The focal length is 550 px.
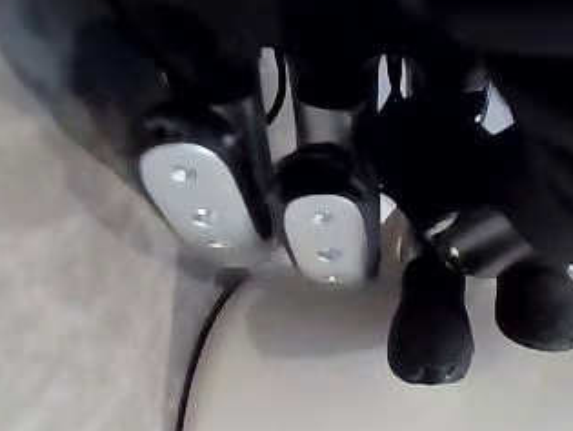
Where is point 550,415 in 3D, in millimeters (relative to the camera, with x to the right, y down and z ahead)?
(51, 39, 95)

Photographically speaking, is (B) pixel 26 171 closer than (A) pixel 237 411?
Yes

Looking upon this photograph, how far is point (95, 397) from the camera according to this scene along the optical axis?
0.098 m

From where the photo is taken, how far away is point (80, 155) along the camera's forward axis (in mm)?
96

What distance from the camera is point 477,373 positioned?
103mm

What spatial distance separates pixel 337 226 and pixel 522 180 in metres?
0.042

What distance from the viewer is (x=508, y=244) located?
7.7 centimetres

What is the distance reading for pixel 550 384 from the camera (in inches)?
3.85

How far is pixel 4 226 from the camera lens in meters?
0.084

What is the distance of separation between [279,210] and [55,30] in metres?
0.040

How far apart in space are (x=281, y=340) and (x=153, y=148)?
0.053 m

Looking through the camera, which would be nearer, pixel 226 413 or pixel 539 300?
pixel 539 300

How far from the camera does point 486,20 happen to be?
0.052 meters

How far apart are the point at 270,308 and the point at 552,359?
6.7 centimetres

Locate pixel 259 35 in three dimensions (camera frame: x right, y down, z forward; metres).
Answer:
(-0.003, -0.023, 0.079)

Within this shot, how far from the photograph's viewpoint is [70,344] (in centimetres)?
9.4

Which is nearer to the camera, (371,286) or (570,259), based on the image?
(570,259)

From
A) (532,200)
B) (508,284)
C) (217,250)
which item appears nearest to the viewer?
(532,200)

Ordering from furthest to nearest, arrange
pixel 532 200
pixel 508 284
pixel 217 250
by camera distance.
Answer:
pixel 217 250 > pixel 508 284 > pixel 532 200

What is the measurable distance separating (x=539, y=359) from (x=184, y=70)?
8.1 cm

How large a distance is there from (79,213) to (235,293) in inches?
2.06

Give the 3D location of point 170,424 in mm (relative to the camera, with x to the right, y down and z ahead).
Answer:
(-25, 45, 119)

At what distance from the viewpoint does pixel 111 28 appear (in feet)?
0.332
